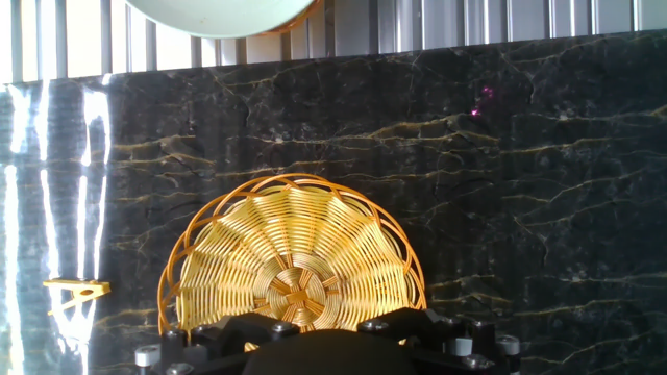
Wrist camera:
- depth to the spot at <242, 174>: 42 cm.
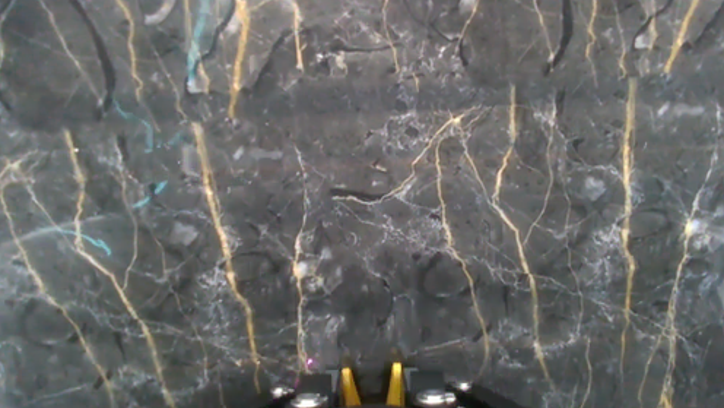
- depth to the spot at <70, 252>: 23 cm.
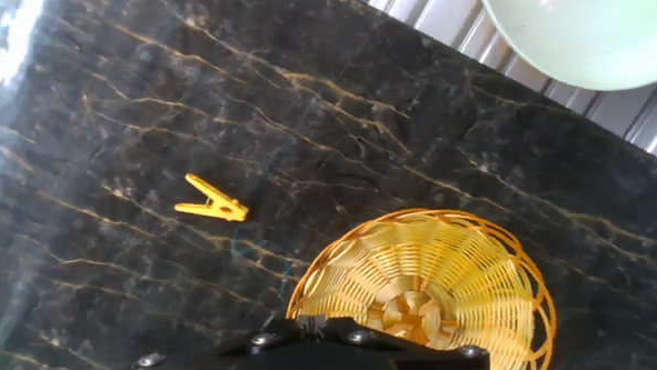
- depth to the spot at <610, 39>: 36 cm.
